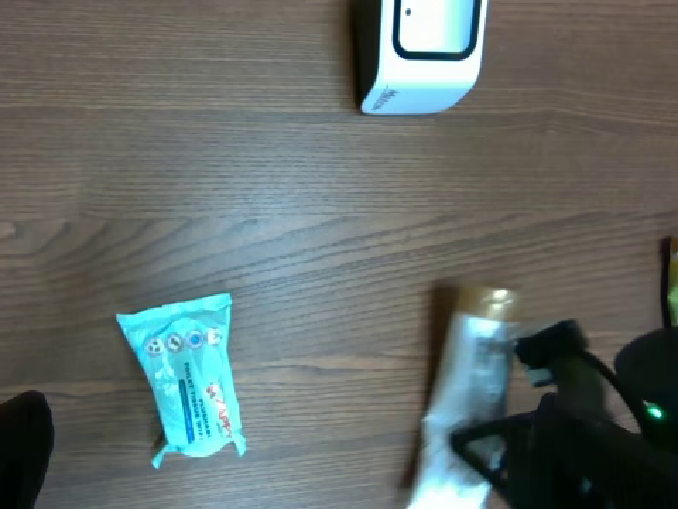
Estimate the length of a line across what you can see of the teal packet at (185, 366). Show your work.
Actual size ≈ 11.7 cm
Endpoints: (173, 304), (203, 456)
Size in pixels = √((203 − 173)² + (456 − 304)²) = 155 px
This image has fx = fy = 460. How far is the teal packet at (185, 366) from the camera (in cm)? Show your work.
Depth = focal length × actual size ÷ size in pixels = 460 × 11.7 ÷ 155 = 34.7 cm
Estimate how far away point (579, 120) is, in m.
0.461
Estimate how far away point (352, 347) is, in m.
0.401
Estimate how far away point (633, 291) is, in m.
0.467
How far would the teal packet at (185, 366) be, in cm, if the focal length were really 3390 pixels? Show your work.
Depth = focal length × actual size ÷ size in pixels = 3390 × 11.7 ÷ 155 = 255.9 cm
